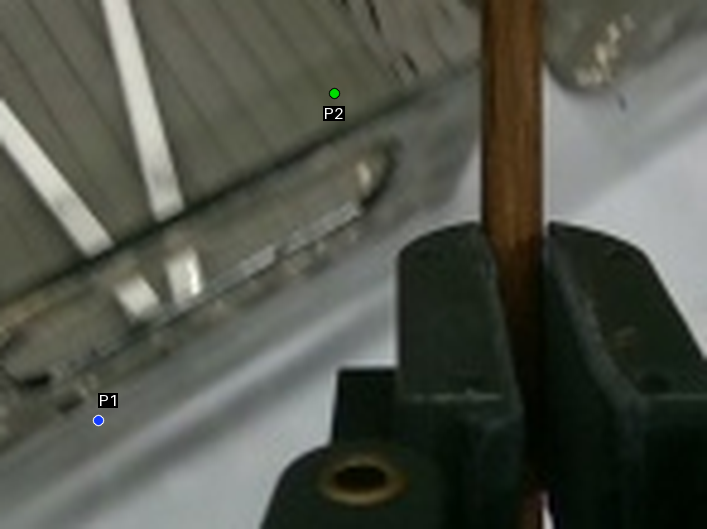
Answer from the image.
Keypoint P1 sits 23.5 centimetres from the camera.
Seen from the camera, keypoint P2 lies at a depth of 26.7 centimetres.
